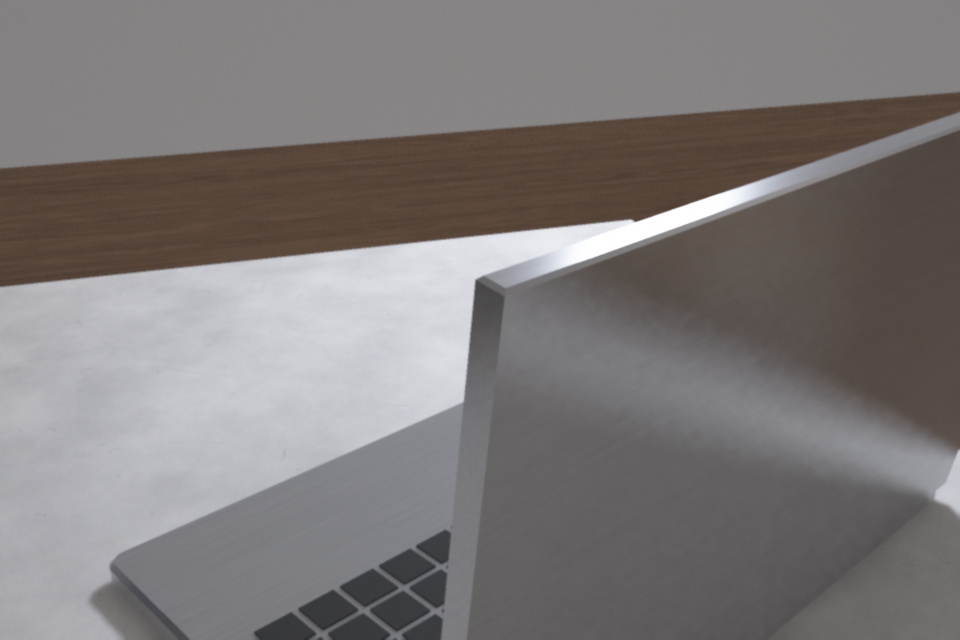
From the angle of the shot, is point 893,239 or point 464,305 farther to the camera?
point 464,305

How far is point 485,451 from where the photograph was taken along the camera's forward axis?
0.206 meters

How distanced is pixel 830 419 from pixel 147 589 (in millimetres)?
260

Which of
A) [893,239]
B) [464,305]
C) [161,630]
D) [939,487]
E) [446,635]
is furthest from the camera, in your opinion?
[464,305]

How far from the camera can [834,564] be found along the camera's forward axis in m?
0.402

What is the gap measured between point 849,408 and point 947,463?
5.82 inches

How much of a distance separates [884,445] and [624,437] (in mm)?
183

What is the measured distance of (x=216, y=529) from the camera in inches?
17.17

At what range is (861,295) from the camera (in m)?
0.306

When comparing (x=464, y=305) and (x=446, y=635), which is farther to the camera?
(x=464, y=305)

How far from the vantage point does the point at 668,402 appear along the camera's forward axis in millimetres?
250

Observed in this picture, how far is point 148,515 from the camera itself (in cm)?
46.8

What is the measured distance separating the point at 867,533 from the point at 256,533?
0.818 feet

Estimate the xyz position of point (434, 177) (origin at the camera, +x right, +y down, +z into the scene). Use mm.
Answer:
(-183, -572, 4157)

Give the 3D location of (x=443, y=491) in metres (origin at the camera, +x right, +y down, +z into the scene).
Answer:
(-0.016, 0.076, 0.461)

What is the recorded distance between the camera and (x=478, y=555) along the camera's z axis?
0.721 ft

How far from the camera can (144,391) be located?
58.1cm

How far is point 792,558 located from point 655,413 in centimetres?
14.8

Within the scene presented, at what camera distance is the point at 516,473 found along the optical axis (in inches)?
8.53

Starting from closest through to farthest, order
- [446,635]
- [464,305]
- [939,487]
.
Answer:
[446,635] < [939,487] < [464,305]

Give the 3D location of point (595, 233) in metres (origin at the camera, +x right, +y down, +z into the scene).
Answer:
(0.092, -0.069, 0.827)

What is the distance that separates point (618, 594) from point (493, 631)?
5.1 centimetres
